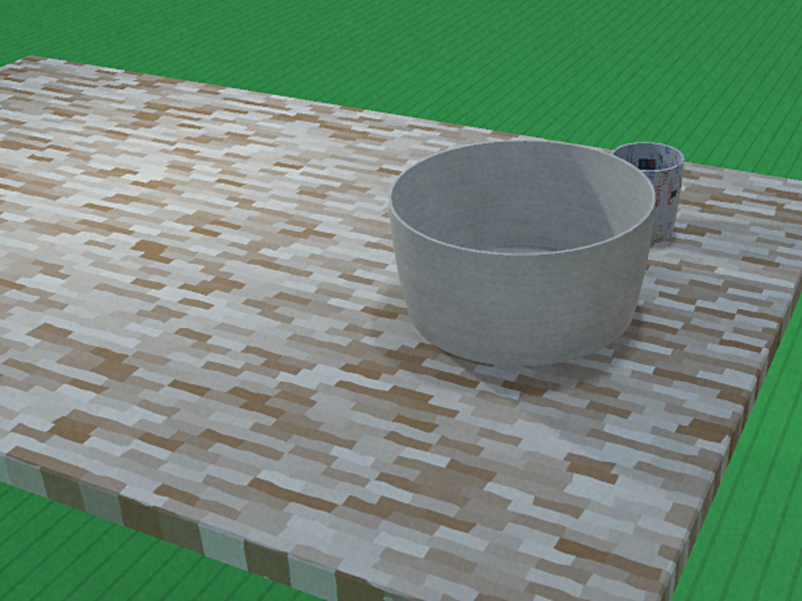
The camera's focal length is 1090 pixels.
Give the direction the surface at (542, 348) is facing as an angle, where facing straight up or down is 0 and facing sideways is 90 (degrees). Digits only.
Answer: 80
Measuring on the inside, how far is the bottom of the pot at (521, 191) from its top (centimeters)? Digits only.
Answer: 9.9
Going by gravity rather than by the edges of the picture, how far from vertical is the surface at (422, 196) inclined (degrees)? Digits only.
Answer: 4
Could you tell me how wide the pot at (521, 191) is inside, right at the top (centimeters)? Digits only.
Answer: 20.8
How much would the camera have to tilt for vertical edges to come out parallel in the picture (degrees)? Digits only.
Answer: 31
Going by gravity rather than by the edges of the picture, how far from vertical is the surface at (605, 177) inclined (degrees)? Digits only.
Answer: 2
